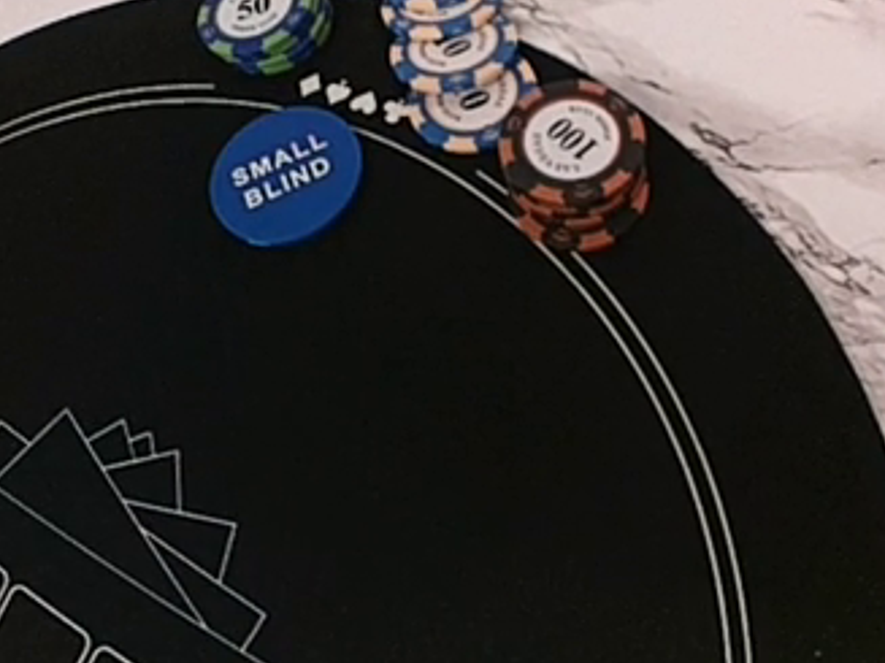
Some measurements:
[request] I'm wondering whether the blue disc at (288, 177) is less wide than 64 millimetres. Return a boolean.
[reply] True
